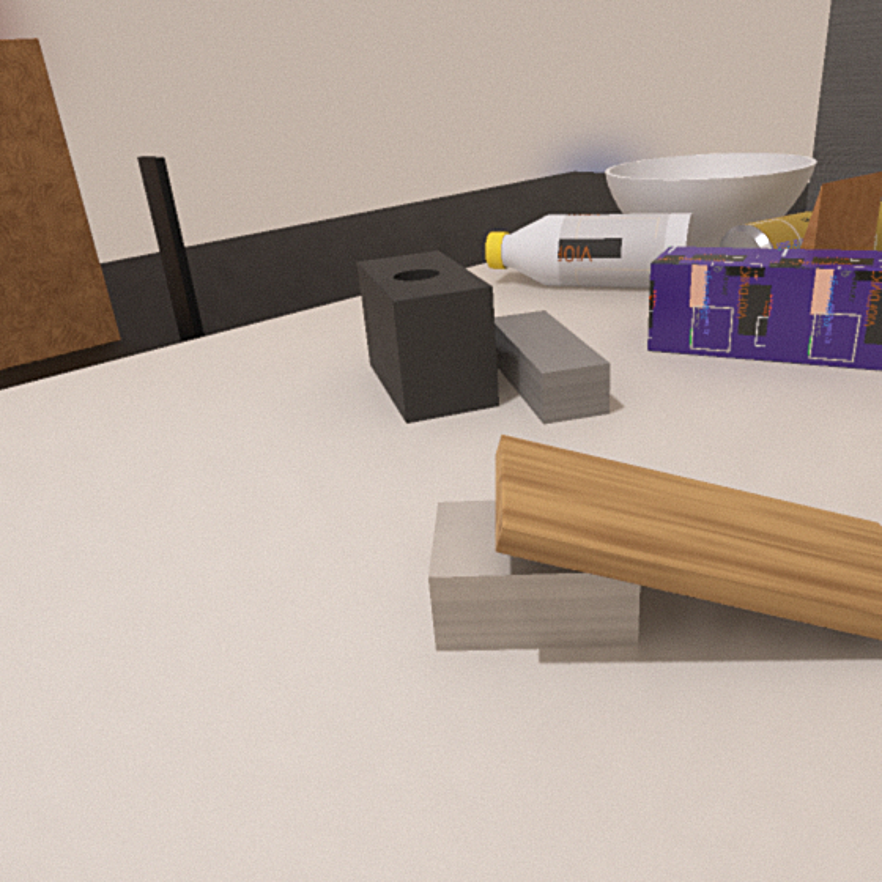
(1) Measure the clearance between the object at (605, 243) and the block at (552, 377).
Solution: 14 centimetres.
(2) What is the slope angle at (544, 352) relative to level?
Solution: 0°.
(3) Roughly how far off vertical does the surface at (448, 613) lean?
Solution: 0°.
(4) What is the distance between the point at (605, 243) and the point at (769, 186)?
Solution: 14 centimetres.
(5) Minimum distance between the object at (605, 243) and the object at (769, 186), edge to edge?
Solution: 2 centimetres.
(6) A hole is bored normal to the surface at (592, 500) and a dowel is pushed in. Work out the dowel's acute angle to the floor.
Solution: 72°.
